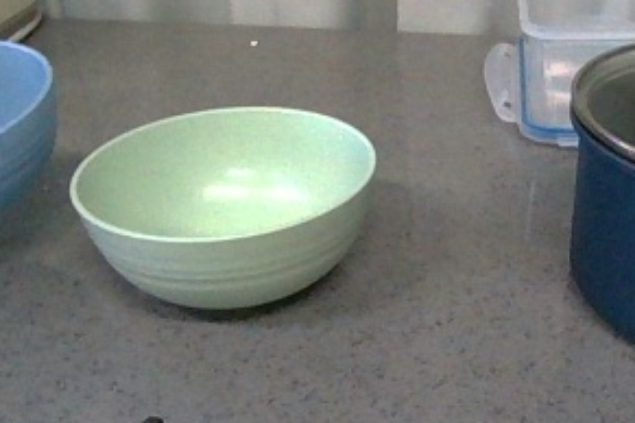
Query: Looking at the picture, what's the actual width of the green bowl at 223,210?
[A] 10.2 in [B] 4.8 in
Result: [B]
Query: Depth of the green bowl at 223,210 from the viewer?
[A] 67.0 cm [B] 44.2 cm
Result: [B]
